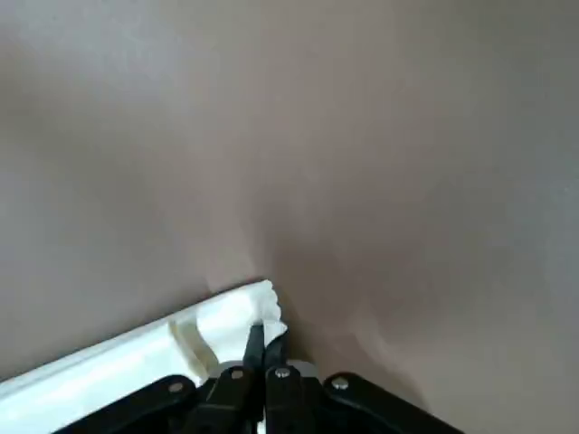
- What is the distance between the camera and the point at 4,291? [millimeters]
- Maybe 189 mm.
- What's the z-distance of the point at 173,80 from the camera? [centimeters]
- Estimated at 16.7 cm.
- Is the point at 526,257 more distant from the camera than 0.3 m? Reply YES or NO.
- NO
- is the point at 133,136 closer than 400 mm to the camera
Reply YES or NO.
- YES
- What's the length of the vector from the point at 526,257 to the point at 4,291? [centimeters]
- Looks like 25.5 cm.
